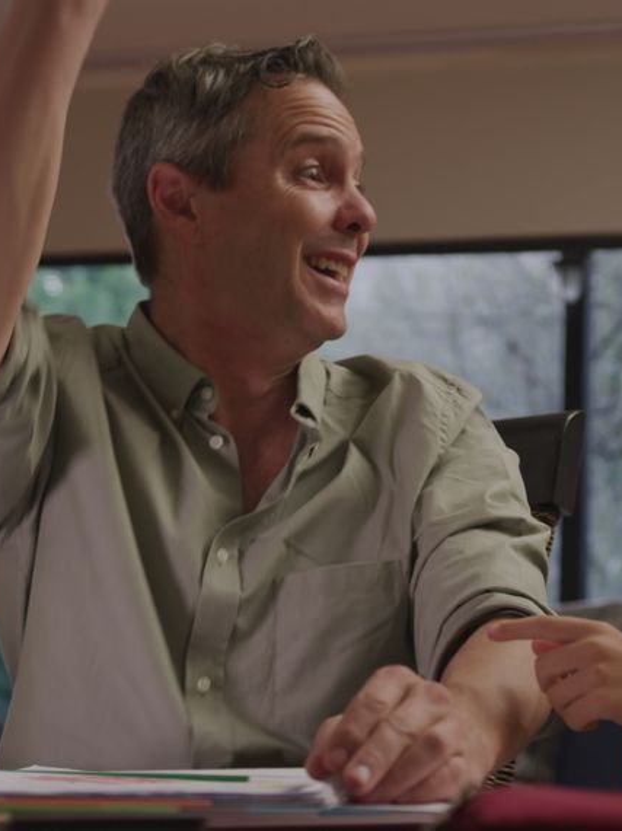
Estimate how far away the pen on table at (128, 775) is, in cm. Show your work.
Edges: (30, 770), (248, 779)
True span ≈ 11.8 cm
Span in the image = √((248 - 30)² + (779 - 770)²) = 218 px
Focal length ≈ 1540 px
Distance from the camera = focal length × true span / span in the image = 1540 × 11.8 / 218 = 83.4 cm
